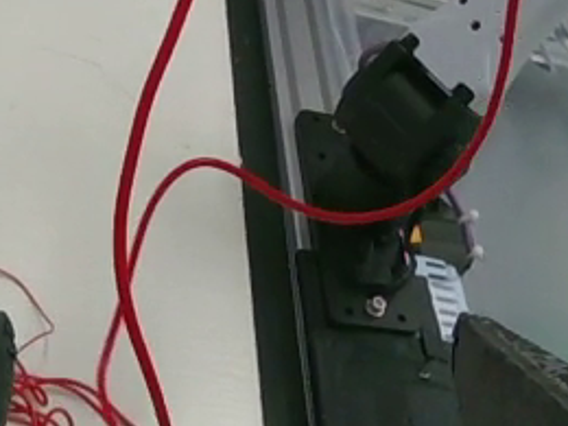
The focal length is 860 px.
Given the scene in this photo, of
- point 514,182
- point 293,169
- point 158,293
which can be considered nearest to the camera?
point 158,293

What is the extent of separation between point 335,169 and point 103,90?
181 mm

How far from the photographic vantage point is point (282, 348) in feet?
1.820

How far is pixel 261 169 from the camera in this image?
648 mm

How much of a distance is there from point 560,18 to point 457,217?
0.681 feet

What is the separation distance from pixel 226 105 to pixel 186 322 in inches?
8.13

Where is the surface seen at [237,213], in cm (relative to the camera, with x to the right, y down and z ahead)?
(-3.4, 0.0, 60.9)

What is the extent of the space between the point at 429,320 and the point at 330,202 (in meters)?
0.107

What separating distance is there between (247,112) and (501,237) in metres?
0.225

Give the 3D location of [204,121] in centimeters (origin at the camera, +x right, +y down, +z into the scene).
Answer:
(-6.1, -7.0, 65.4)

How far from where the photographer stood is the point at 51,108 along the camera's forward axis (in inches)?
23.74

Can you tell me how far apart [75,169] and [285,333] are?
0.588 feet

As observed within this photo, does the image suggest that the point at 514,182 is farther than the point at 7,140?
Yes

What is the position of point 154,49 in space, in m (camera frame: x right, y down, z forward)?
(-0.104, -0.130, 0.683)

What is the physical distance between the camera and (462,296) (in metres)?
0.635

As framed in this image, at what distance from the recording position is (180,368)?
0.512m

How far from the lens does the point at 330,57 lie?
2.495 ft

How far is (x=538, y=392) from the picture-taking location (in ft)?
0.353

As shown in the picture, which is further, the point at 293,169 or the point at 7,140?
the point at 293,169

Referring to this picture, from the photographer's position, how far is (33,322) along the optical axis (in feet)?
1.620

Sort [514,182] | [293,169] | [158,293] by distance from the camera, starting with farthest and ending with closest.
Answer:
[514,182], [293,169], [158,293]

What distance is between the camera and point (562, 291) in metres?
0.680

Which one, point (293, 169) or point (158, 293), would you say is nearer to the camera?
point (158, 293)
